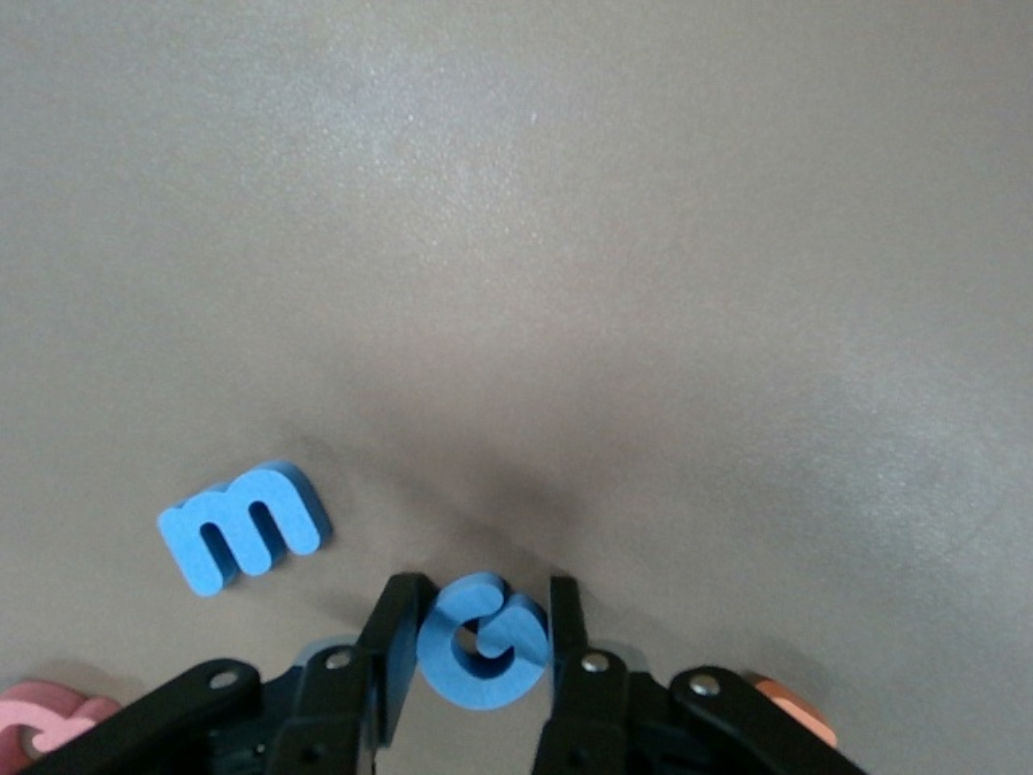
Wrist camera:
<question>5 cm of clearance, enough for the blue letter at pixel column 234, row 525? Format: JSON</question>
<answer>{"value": true}</answer>
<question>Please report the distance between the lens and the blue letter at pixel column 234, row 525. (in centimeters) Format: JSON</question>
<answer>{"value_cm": 15.1}</answer>
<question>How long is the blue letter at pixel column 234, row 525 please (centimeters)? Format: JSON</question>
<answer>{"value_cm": 3.8}</answer>
